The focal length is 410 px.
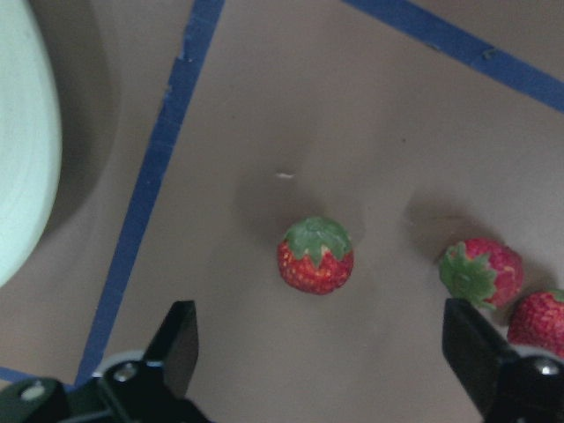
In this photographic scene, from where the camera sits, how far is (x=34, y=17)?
0.141 metres

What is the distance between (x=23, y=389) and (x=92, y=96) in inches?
4.10

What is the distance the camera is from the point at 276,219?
18.1cm

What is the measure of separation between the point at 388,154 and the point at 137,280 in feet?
0.416

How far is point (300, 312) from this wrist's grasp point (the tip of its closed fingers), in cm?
4.7

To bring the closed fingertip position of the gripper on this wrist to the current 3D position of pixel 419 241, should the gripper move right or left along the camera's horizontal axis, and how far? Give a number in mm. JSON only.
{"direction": "right", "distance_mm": 48}

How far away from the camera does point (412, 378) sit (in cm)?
22.8

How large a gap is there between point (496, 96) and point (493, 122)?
0.033 ft

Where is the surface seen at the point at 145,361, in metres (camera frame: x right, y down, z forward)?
(-0.038, 0.040, 0.108)

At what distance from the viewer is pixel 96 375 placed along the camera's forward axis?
0.101m

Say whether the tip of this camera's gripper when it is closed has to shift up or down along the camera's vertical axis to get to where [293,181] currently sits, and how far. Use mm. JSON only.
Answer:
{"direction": "up", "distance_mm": 51}

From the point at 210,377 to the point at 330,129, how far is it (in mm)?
149

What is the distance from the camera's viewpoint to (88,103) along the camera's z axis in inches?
6.10

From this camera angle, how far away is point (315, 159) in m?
0.168

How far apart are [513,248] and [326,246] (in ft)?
0.311

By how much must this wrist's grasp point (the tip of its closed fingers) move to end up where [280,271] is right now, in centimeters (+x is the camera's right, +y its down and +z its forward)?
(-1.5, -1.3, 1.1)

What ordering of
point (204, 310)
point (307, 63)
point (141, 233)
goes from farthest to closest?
1. point (204, 310)
2. point (141, 233)
3. point (307, 63)

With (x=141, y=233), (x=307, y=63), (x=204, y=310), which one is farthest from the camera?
(x=204, y=310)

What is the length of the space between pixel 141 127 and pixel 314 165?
70 mm

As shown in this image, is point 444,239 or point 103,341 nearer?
point 444,239

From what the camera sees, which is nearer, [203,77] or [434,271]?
[203,77]

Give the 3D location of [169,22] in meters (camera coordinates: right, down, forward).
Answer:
(-0.042, -0.066, 0.144)

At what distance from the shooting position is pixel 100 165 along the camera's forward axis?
16.6 cm

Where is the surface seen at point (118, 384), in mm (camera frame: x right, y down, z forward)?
(-39, 40, 95)

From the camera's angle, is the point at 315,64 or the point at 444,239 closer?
the point at 315,64

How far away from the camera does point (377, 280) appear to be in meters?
0.197

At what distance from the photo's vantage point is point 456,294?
17.9 cm
